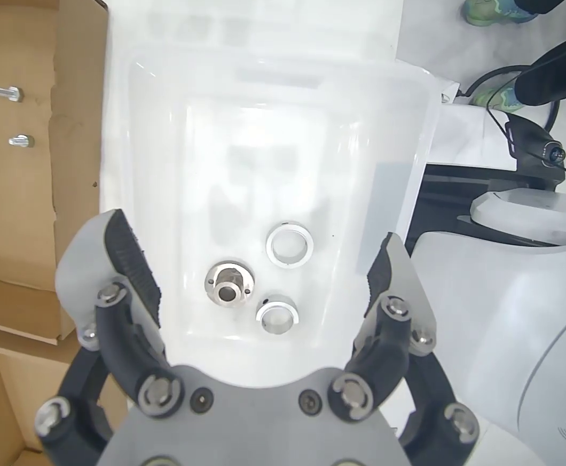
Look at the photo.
Input: Work out how far the flanged bushing at (228, 284) is from the camera's viewpoint.
Output: 26.2 centimetres
Input: Which is closest to the camera between the surface at (512, 135) and the surface at (64, 190)?
Output: The surface at (64, 190)
Input: Out of the surface at (302, 70) and the surface at (56, 70), which is closer in?
Output: The surface at (56, 70)
Input: Which one's further back, the surface at (168, 344) or the surface at (303, 1)?
Output: The surface at (168, 344)
Input: Depth of the surface at (186, 338) from the viewer?
Output: 31.0 centimetres
Input: distance the flanged bushing at (228, 284) and the surface at (56, 70)
Output: 23.0 centimetres
